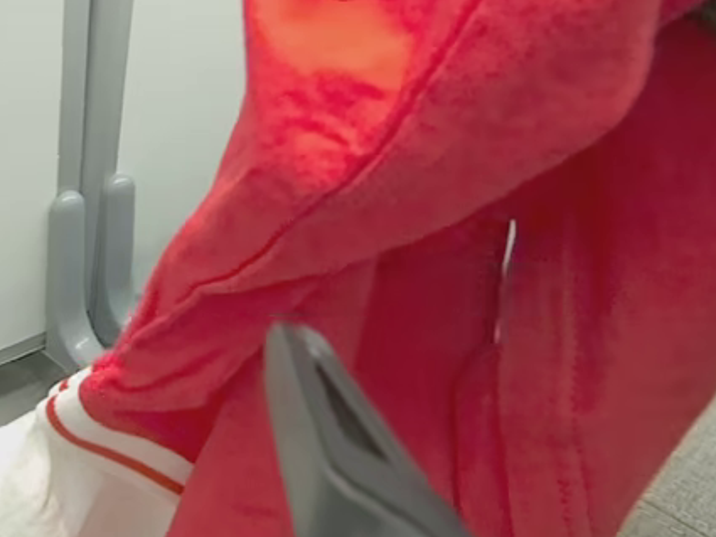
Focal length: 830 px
### Of the surface at (7, 120) and the surface at (95, 320), which is a longer way from the camera?
The surface at (95, 320)

### Is the surface at (5, 113) more than 500 millimeters from where the picture was taken?
Yes

### Is the surface at (388, 76) more distant from the camera than 80 millimeters?
Yes

### In the actual world, the surface at (95, 320) is how far from the surface at (63, 116)?
About 242 millimeters

